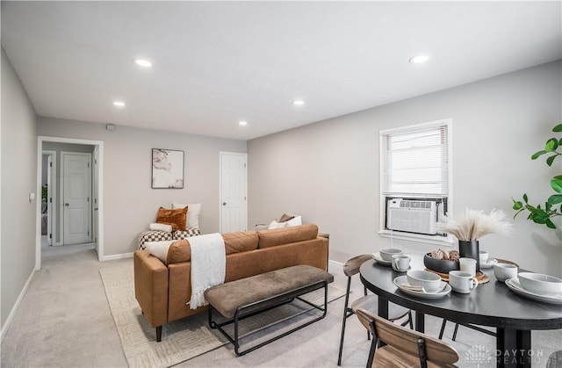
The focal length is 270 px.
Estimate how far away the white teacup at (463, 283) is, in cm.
136.7
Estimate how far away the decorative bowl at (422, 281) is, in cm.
139.4
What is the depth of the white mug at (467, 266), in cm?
155.8
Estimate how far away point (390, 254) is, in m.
1.894
